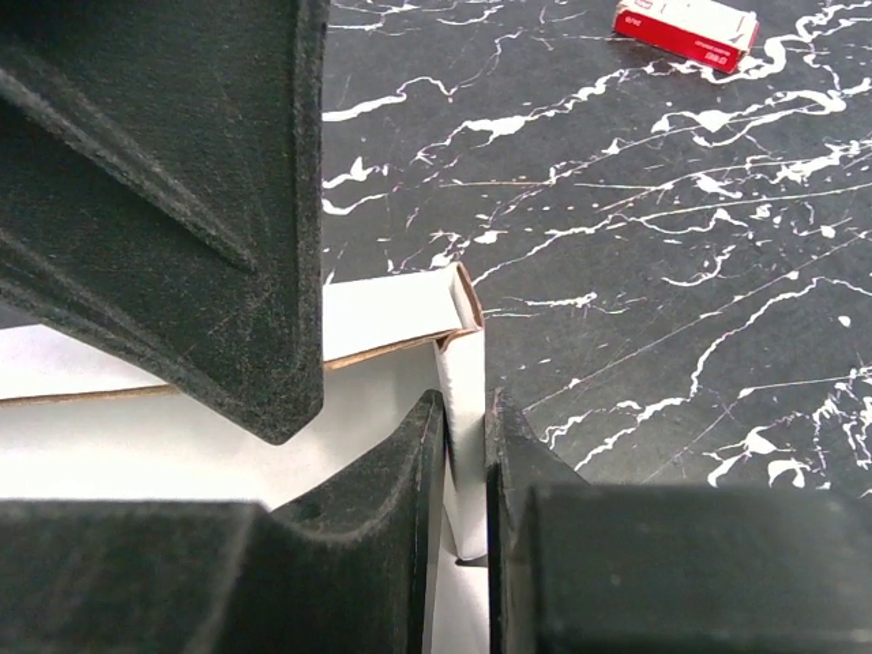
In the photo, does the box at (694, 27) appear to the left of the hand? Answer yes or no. no
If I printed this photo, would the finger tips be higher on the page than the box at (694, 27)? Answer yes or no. no
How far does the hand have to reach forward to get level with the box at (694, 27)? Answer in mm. 239 mm
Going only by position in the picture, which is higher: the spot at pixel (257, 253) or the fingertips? the spot at pixel (257, 253)
